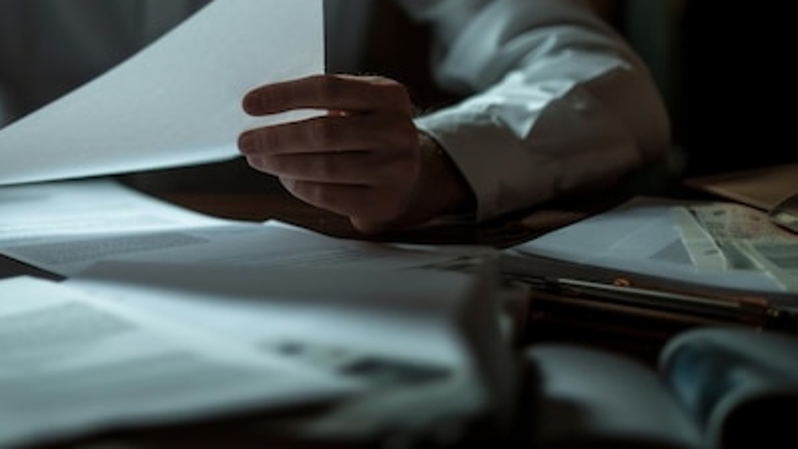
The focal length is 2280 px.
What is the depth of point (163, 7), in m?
1.85
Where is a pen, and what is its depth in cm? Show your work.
Location: (670, 299)
Edges: (516, 277), (796, 319)
Size in pixels = √((796 − 516)² + (319 − 277)²) = 283 px
Physical size ≈ 14.6 cm
Distance from the camera = focal length × physical size ÷ size in pixels = 2280 × 14.6 ÷ 283 = 117.6 cm
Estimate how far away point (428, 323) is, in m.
1.07
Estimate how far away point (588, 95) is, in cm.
153.9
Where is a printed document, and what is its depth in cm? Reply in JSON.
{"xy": [183, 85], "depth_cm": 130.2}
